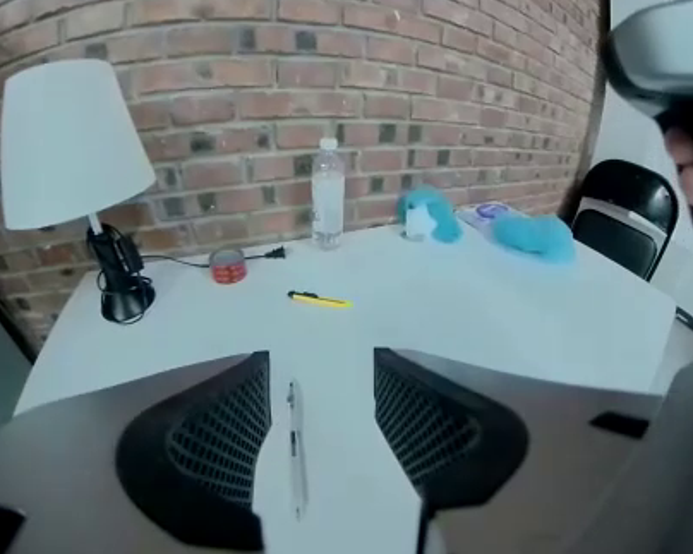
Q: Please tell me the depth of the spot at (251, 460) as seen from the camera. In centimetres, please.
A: 9.2 cm
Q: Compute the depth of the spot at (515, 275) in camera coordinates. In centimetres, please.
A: 48.7 cm
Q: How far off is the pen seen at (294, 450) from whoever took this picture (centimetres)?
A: 24.0 cm
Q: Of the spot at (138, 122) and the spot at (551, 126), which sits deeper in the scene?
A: the spot at (551, 126)
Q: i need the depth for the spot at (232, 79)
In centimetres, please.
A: 32.2 cm
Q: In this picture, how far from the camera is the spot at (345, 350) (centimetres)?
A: 34.3 cm
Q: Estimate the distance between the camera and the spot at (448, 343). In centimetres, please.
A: 35.6 cm
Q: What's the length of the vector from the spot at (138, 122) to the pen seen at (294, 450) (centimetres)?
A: 51.0 cm
